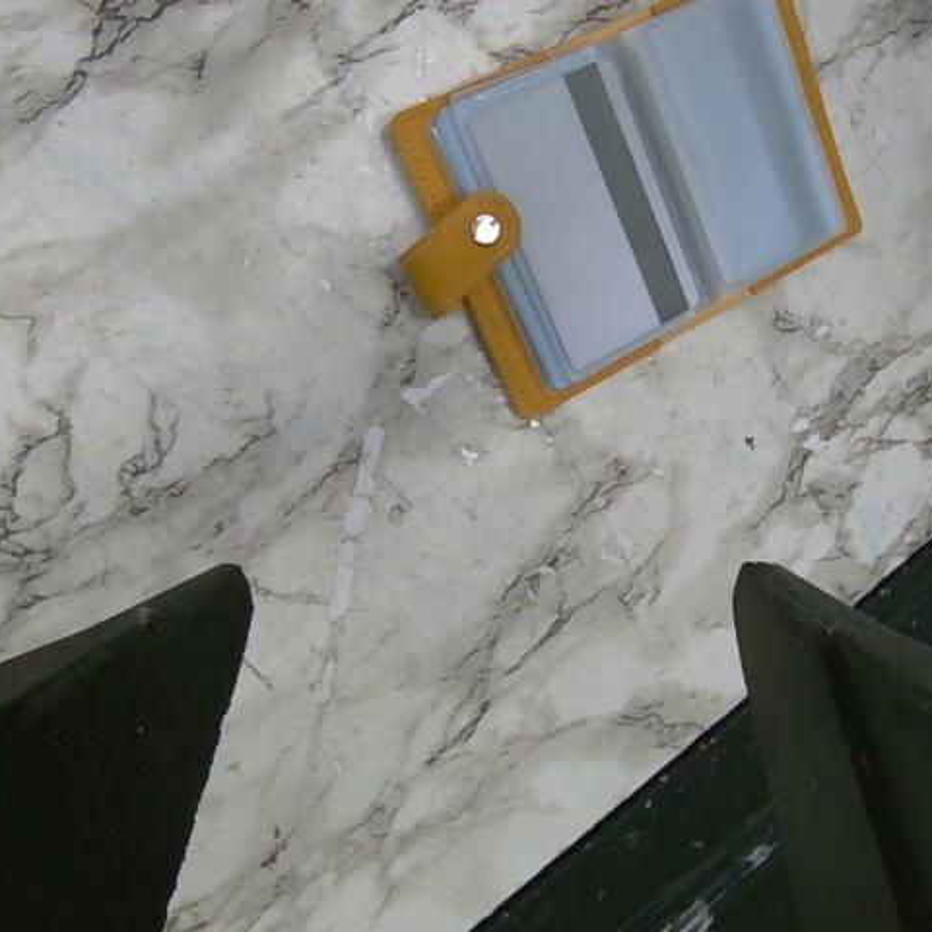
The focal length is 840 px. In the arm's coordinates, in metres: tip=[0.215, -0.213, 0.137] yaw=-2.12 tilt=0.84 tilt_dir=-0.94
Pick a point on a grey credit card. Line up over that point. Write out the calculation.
Grey credit card: pixel (556, 131)
Going straight down, the gripper lands at: (347, 493)
Error right in the picture ≈ 0.065 m
Error up in the picture ≈ 0.112 m
Picture right, in the arm's axes = (cos(yaw), sin(yaw)) = (cos(-2.12), sin(-2.12)) = (-0.522, -0.853)
Picture up, in the arm's axes = (-sin(yaw), cos(yaw)) = (0.853, -0.522)
Move = error right × picture right + error up × picture up = 0.065 × (-0.522, -0.853) + 0.112 × (0.853, -0.522) = (0.062, -0.114) m
Goal = tip + move = (0.215, -0.213) + (0.062, -0.114) = (0.277, -0.327) m
Length of the move = √(0.062² + (-0.114)²) = 0.130 m
Lined up before the move (within 0.02 m)? 0.130 ≥ 0.02, so no
